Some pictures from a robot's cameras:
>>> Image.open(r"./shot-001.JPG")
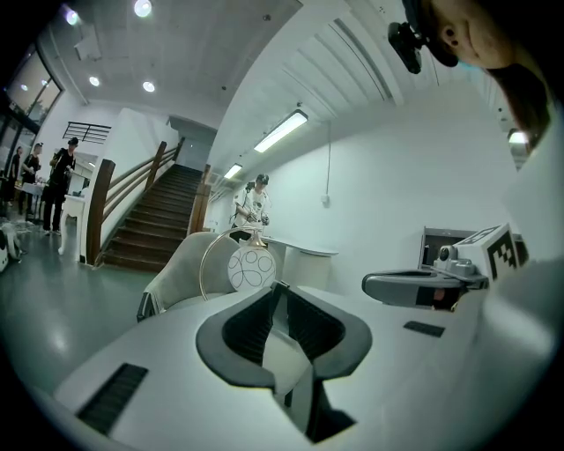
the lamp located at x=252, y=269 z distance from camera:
0.30 metres
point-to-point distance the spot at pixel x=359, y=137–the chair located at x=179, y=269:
1.96 metres
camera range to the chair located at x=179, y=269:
0.40 metres
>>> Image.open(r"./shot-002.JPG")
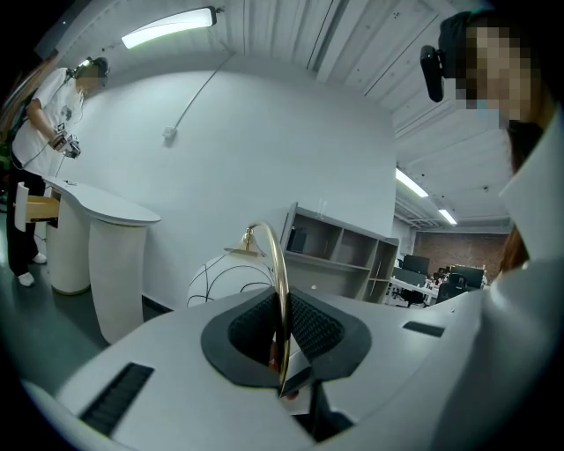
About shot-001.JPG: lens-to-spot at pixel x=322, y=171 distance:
1.67 metres
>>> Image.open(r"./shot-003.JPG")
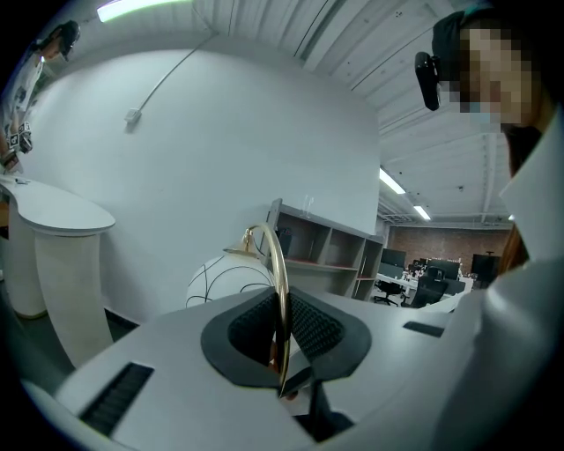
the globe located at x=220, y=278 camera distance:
0.14 metres
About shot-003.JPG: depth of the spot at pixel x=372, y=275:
0.87 metres
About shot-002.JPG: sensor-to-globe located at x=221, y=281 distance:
0.14 metres
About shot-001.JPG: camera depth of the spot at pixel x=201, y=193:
1.51 metres
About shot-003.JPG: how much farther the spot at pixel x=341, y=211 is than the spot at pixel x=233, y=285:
0.76 metres
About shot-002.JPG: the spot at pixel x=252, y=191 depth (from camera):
0.81 metres
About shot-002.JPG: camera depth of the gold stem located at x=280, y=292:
0.10 metres
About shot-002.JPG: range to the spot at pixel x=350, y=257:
0.88 metres
